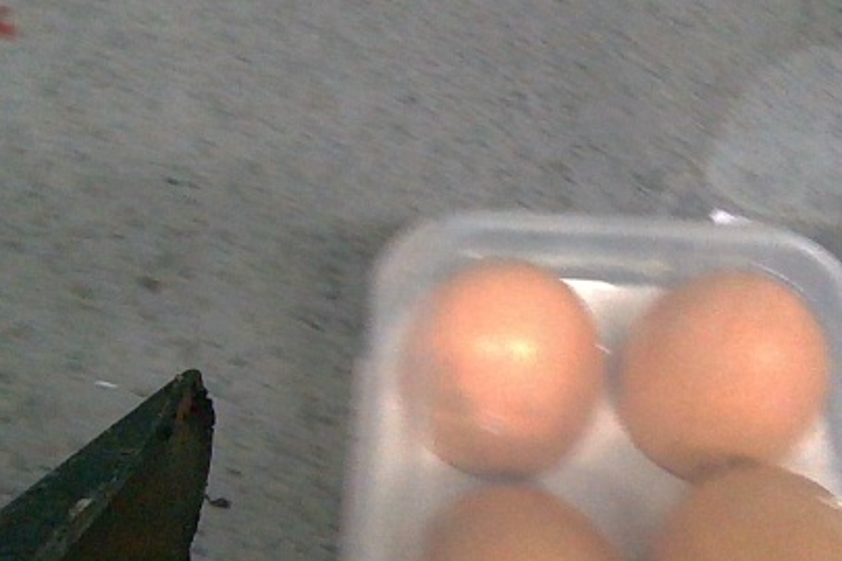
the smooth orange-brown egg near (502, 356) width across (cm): 4
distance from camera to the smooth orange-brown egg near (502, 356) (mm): 146
